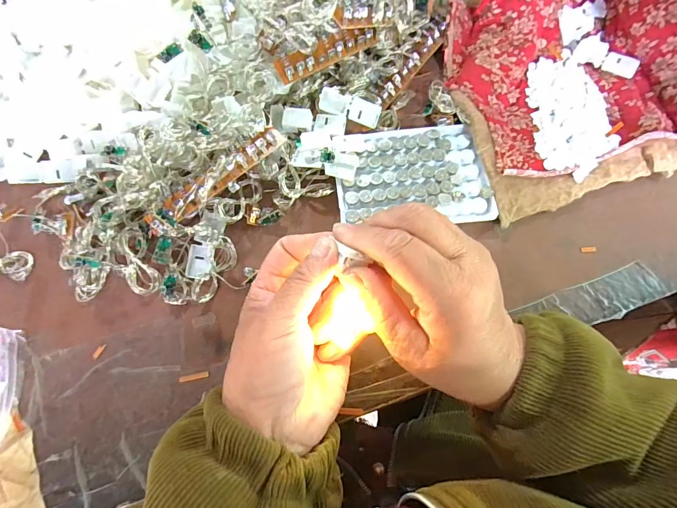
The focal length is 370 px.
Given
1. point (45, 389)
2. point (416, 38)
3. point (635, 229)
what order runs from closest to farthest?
point (45, 389) → point (635, 229) → point (416, 38)

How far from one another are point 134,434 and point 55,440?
58mm

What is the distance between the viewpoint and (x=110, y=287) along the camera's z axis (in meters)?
0.300

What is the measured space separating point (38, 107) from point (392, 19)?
0.317 metres

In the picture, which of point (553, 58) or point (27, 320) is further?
point (553, 58)

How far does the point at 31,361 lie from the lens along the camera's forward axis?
284 millimetres

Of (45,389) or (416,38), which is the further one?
(416,38)

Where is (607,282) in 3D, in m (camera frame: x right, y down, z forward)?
(0.217, 0.023, 0.298)

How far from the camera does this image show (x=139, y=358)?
0.935 feet

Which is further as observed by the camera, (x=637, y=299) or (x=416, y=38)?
(x=416, y=38)

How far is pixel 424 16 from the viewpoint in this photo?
35.3 cm

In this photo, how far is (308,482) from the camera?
18.1 centimetres

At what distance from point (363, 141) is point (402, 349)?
19.7 centimetres

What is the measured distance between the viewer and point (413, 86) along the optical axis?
0.362 metres

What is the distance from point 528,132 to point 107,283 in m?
0.383

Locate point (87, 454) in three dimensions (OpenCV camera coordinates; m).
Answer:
(-0.179, 0.143, 0.264)

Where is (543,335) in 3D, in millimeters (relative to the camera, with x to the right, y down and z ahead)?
(117, 47, 211)

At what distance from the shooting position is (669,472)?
0.629 ft

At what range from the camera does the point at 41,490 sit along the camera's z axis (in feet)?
0.842

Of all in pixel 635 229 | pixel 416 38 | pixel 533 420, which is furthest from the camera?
pixel 416 38

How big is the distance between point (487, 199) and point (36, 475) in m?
0.397

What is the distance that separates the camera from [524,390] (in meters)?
0.195

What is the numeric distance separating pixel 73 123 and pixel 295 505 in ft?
1.132
